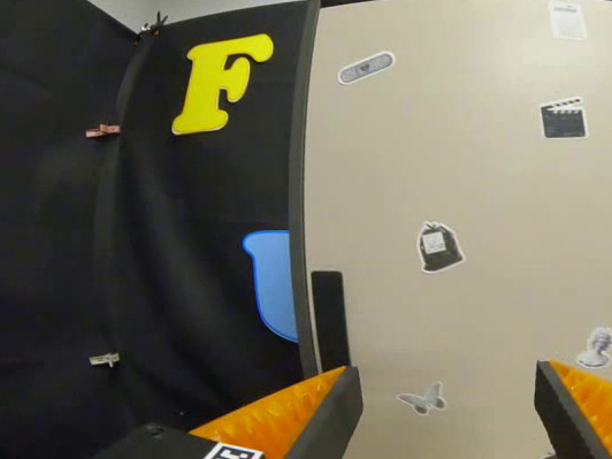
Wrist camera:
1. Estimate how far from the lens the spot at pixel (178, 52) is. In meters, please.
~1.053 meters.
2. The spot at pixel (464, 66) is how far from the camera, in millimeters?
~340 millimeters.
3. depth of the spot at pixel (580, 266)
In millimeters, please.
~301 millimeters.
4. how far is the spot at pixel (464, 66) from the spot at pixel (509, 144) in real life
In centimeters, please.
~11.2 centimeters.
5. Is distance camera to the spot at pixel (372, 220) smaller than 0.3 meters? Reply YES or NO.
NO.
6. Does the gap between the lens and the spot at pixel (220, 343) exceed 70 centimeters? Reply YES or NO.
YES.
